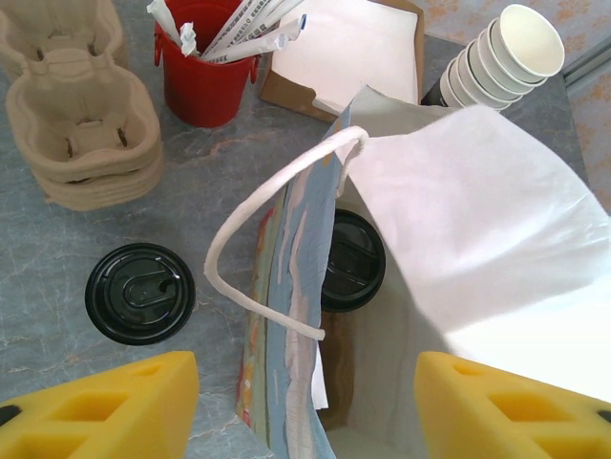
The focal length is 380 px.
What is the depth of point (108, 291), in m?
0.333
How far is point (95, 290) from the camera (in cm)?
31.9
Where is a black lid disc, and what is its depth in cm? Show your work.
Pixel: (140, 287)
Endpoints: (140, 243), (140, 344)
Apparent span = 344 - 243 = 101 px
Real span: about 8.8 cm
Distance = focal length * real span / apparent span = 380 * 8.8 / 101 = 33.1 cm
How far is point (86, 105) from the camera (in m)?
0.335
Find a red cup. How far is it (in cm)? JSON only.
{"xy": [202, 91], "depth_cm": 39.1}
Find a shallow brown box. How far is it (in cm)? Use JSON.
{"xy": [279, 91], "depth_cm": 46.9}
